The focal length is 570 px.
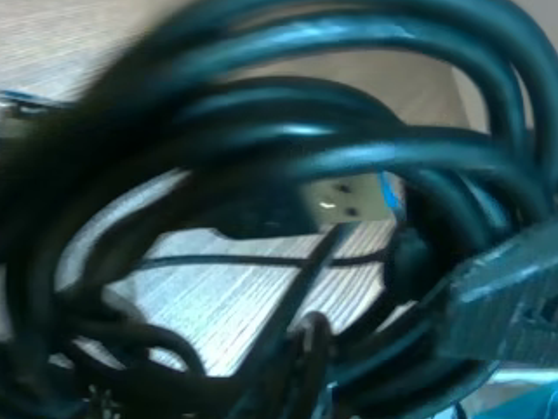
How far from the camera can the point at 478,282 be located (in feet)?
0.31

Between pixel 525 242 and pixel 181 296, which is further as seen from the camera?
pixel 181 296

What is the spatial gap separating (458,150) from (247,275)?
1.080ft

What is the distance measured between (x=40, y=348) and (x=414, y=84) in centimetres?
70.1

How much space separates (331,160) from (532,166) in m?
0.04

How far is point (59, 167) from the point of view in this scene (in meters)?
0.08

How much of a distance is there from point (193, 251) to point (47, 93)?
132mm

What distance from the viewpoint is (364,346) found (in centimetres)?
11.7

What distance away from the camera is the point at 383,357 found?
0.11 m

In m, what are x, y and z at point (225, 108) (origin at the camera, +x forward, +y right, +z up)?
(0.075, -0.007, 0.013)

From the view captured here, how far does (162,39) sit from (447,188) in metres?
0.05

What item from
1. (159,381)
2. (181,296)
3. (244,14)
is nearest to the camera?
(244,14)

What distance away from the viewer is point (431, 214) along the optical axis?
0.319ft

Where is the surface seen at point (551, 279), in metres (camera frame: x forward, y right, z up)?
(0.097, 0.045, -0.012)

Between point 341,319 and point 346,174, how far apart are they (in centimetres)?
42.8

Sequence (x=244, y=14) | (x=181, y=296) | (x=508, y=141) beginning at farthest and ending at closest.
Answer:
1. (x=181, y=296)
2. (x=508, y=141)
3. (x=244, y=14)

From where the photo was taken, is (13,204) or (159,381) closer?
(13,204)

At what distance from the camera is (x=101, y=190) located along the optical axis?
0.08m

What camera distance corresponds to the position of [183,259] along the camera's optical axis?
353 mm

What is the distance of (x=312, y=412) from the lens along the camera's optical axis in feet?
0.36

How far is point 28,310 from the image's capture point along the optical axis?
9.3 cm

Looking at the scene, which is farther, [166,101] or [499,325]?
[499,325]

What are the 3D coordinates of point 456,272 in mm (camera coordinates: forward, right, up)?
(98, 30, -11)
